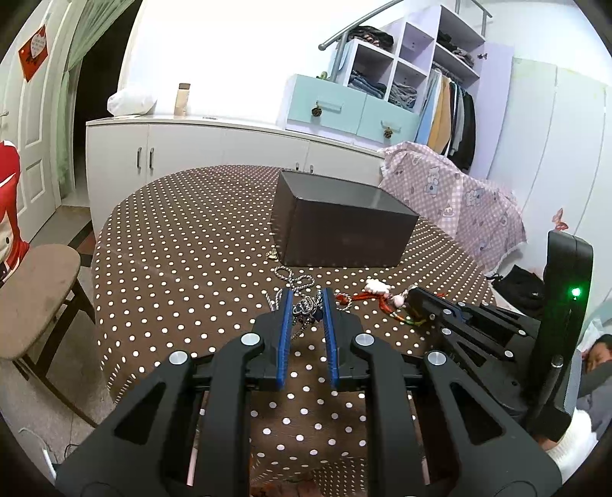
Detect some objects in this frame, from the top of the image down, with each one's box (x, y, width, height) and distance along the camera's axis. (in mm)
- hanging clothes: [415, 70, 27, 75], 1080 mm
- hanging clothes: [428, 76, 23, 78], 1109 mm
- beige bottle: [174, 83, 16, 33], 1013 mm
- hanging clothes: [448, 92, 28, 80], 1200 mm
- white cabinet: [146, 123, 79, 59], 863 mm
- white cabinet: [219, 129, 90, 40], 943 mm
- pink plaid cloth: [380, 142, 146, 130], 856 mm
- white cabinet: [303, 142, 79, 44], 1055 mm
- black box: [271, 171, 147, 96], 200 mm

